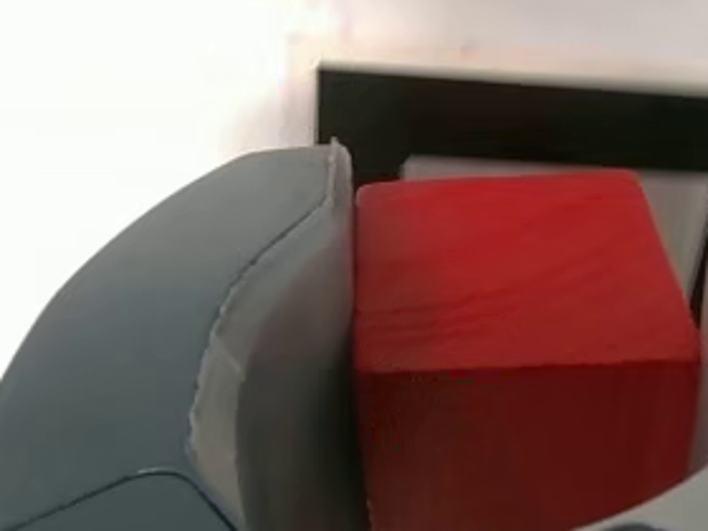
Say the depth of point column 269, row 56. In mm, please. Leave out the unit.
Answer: 186
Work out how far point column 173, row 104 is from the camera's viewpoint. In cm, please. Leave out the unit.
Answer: 19.3
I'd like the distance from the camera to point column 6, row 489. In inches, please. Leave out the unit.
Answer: 3.0
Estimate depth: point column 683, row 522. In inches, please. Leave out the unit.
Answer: 2.5
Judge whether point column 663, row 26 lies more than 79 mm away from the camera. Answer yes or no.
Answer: yes
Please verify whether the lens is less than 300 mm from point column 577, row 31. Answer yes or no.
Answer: yes
